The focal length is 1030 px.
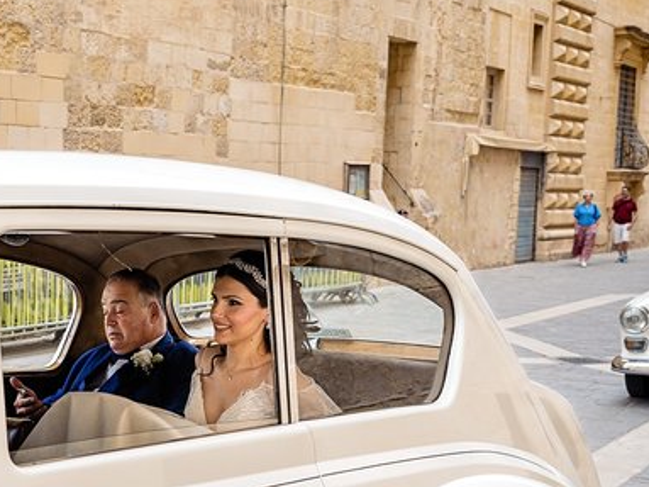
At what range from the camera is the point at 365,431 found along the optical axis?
269cm

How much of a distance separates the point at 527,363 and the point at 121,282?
9.45 meters

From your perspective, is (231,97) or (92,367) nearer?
(92,367)

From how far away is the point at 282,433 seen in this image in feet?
8.09

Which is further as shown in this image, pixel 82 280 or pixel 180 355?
pixel 82 280

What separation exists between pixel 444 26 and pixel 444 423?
19977 mm

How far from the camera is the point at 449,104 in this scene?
22485 mm

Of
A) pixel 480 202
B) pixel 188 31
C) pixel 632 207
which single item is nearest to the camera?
pixel 188 31

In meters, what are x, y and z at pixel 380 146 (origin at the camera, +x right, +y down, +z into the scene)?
(0.97, -1.78, 20.36)

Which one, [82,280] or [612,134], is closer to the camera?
[82,280]

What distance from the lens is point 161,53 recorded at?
14902mm

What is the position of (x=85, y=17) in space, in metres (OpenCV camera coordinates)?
(-3.13, -2.95, 13.51)

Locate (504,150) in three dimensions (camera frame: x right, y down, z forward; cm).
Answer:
(383, -199, 2443)

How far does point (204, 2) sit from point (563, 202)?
14087 mm

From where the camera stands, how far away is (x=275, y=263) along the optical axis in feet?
8.60

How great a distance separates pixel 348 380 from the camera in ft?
9.16

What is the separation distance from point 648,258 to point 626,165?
314 cm

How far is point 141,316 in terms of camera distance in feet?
9.84

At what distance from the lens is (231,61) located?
16.5m

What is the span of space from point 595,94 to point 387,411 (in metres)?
27.4

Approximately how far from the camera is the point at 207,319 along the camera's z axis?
2.77 m

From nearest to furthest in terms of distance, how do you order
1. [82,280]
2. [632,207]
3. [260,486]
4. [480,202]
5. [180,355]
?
[260,486] < [180,355] < [82,280] < [480,202] < [632,207]

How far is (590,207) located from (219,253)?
2405 cm
